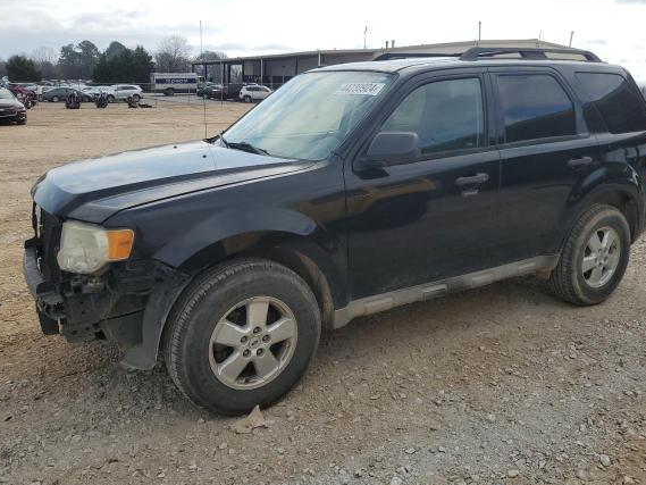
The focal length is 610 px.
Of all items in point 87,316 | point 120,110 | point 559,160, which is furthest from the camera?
point 120,110

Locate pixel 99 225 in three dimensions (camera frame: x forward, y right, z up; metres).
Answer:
(2.87, -1.04, 0.08)

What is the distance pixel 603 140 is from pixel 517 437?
2527 millimetres

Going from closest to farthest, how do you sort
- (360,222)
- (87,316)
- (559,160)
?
(87,316) → (360,222) → (559,160)

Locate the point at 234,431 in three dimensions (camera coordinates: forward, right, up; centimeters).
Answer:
(314, -45, -97)

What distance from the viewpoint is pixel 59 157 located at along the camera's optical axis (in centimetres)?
1389

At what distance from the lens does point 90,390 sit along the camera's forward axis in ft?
11.6

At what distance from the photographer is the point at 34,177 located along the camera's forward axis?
10.7 meters

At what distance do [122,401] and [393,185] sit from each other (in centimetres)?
195

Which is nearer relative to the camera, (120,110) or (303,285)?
(303,285)

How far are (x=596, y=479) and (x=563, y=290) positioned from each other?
2095mm

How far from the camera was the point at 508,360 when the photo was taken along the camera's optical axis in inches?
154

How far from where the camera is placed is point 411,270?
3.74 metres

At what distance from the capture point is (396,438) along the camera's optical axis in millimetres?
3084

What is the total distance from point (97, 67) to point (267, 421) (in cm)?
7579

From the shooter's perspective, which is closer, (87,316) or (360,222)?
(87,316)

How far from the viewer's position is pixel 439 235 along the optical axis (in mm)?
3771

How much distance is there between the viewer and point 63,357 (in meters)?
3.90

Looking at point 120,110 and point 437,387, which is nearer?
point 437,387

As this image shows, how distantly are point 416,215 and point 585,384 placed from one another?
143cm

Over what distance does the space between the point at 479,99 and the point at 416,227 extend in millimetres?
1032

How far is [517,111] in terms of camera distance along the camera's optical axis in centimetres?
416

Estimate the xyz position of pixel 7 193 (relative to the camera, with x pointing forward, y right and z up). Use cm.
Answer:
(919, -468, 72)
